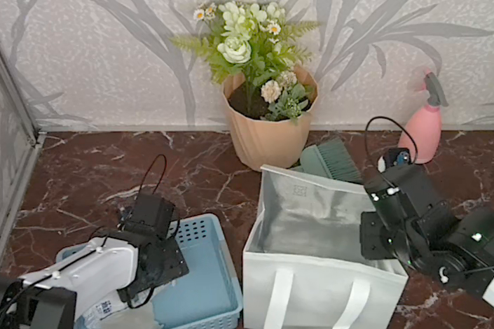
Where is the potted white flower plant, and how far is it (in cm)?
(268, 94), 103.2 cm
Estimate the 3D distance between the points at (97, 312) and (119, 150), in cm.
42.4
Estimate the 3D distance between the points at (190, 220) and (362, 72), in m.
0.52
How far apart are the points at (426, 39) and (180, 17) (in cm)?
52.1
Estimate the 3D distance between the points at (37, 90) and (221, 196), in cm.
49.4
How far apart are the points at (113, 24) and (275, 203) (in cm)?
49.9
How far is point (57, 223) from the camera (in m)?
1.06
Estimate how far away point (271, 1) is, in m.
1.01
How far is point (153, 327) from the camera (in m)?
0.90
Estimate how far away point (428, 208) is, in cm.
56.3
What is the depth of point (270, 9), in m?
0.99
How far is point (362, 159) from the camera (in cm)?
117.9
